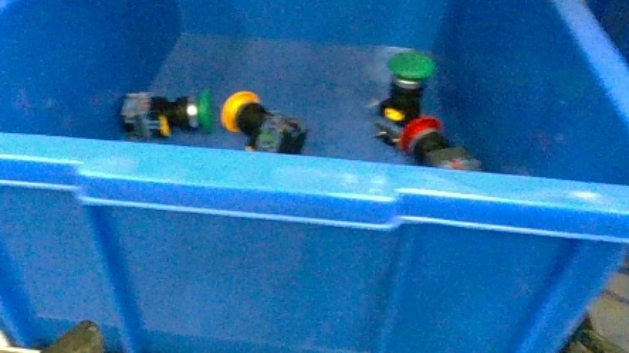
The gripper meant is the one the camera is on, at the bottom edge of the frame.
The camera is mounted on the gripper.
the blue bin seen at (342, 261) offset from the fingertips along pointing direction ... 0.126 metres
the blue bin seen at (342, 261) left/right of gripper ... right
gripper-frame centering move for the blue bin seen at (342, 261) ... right by 0.019 metres; down by 0.069 metres
